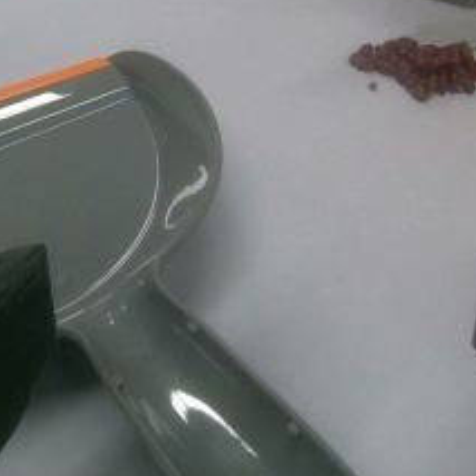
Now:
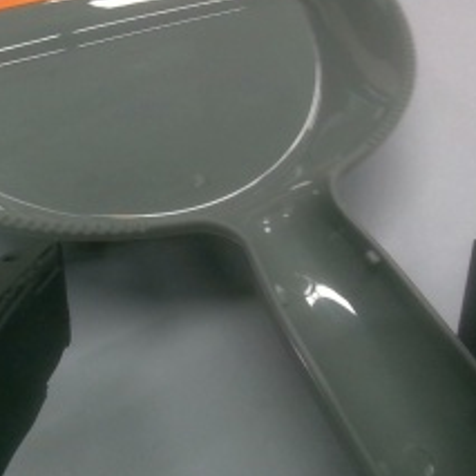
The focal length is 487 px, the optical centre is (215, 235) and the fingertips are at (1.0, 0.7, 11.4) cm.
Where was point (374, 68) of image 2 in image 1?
[197, 154]
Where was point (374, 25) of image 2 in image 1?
[193, 115]
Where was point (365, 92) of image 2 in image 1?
[192, 178]
